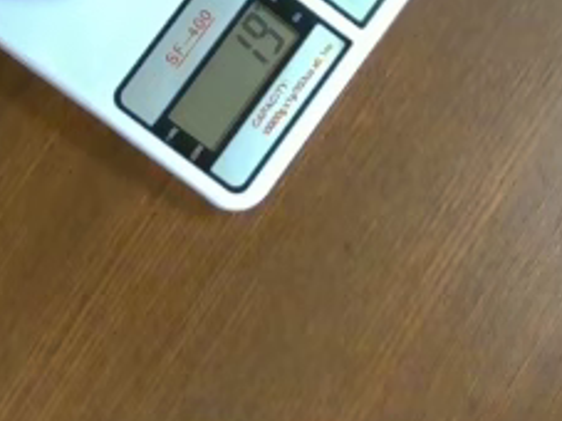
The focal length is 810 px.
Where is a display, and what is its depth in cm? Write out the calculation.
Pixel: (261, 40)
Opposite edges: (191, 134), (277, 18)
Size in pixels = √((277 - 191)² + (134 - 18)²) = 144 px
Actual size ≈ 5.1 cm
Distance = focal length × actual size / size in pixels = 810 × 5.1 / 144 = 28.7 cm
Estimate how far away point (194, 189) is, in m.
0.28
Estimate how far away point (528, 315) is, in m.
0.29
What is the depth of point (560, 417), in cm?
28.5
